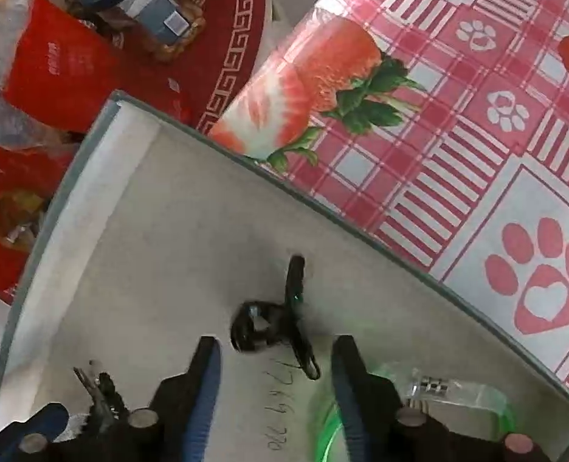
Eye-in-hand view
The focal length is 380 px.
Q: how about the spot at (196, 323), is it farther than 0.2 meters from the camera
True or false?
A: False
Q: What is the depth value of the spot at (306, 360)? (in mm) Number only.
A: 127
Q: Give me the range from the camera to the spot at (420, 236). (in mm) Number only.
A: 138
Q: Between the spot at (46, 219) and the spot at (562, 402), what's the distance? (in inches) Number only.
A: 8.0
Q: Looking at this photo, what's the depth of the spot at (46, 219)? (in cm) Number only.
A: 13.1
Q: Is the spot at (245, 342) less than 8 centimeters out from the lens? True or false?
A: False
